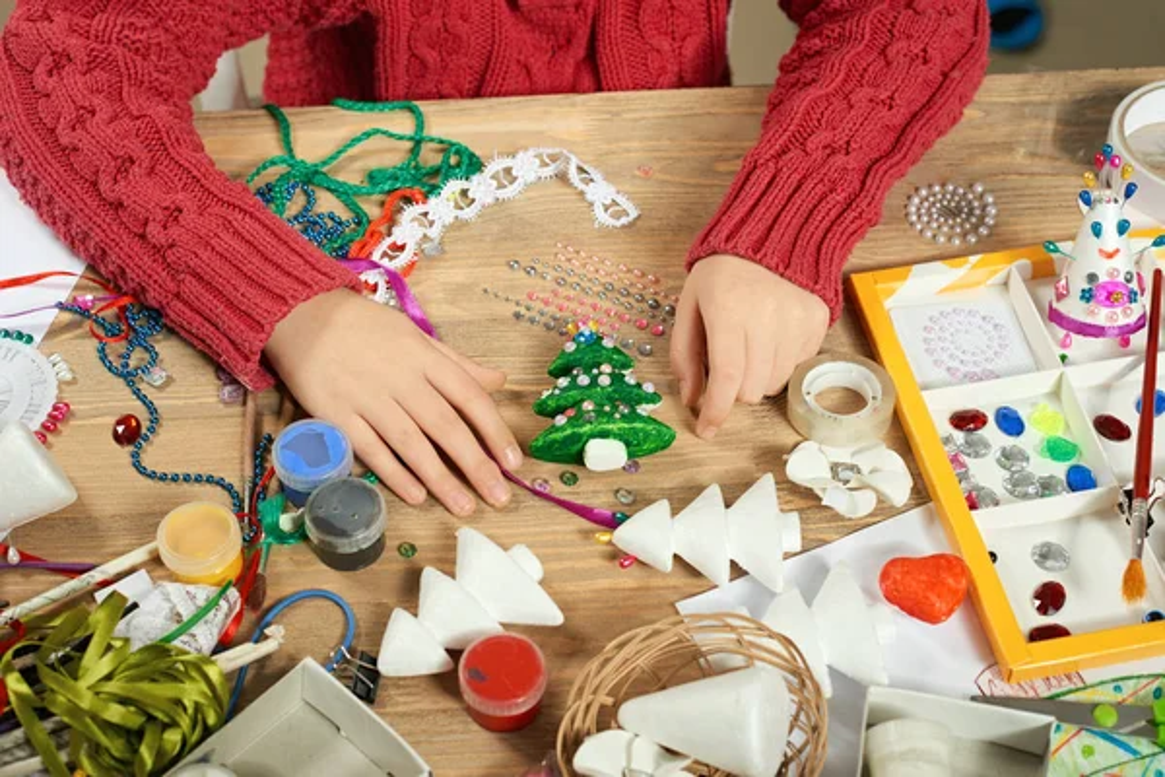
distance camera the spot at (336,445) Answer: 88.9 cm.
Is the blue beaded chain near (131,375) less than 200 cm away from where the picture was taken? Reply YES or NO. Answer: YES.
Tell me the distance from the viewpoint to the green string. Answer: 102.5 cm.
